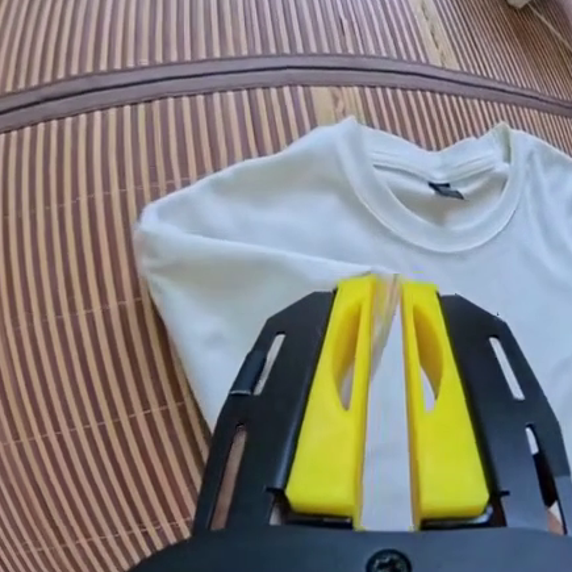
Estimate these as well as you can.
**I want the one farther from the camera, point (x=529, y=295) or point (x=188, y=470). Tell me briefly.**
Point (x=529, y=295) is the farther one.

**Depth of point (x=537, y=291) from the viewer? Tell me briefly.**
45.2 centimeters.

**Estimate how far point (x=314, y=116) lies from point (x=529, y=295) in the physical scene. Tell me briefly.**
Estimated: 37.9 centimeters.

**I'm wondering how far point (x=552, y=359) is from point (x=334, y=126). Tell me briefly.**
46.2 centimeters

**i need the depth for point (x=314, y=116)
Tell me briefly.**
39.4 centimeters.

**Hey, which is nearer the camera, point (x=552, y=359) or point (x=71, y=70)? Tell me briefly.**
The nearer one is point (x=71, y=70).

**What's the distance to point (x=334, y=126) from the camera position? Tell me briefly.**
That's 35.9 centimeters.

